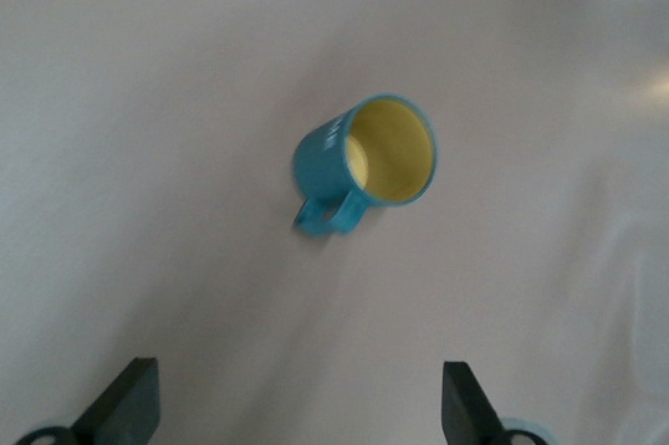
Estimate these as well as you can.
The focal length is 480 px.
[INFO] sideways move to the cup near (371,157) (cm): 4.3 right
[INFO] forward distance from fingertips along the approach axis to the handle near (316,219) (cm): 22.0
[INFO] the handle near (316,219) above/below tool axis (wrist cam) (cm): 1.8 up
[INFO] tool-frame up/down offset to the cup near (371,157) (cm): 6.6 up
[INFO] the cup near (371,157) forward offset from fingertips along the approach axis (cm): 25.3
